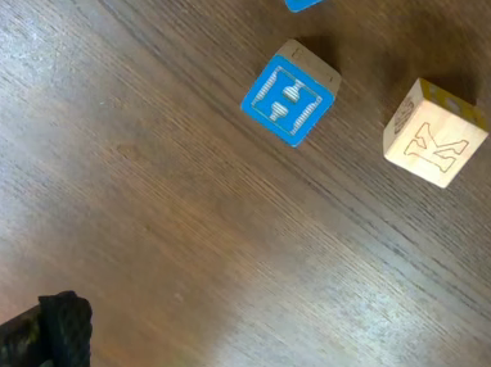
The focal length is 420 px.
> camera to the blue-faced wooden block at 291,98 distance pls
17.2 cm.
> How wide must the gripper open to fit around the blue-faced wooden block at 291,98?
3.0 cm.
